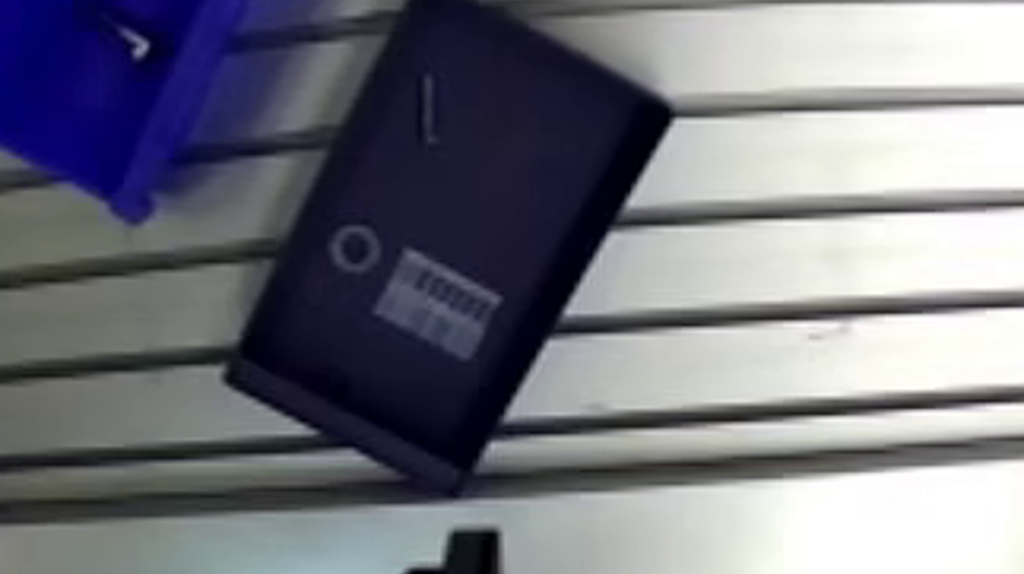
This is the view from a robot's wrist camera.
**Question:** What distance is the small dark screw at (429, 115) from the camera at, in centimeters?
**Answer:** 53.3cm

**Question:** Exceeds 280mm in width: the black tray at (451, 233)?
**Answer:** no

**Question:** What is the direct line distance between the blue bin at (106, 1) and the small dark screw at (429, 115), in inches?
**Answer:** 6.6in

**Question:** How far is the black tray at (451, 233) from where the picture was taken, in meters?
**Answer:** 0.554m

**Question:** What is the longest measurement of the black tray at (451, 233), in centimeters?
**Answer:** 21.0cm

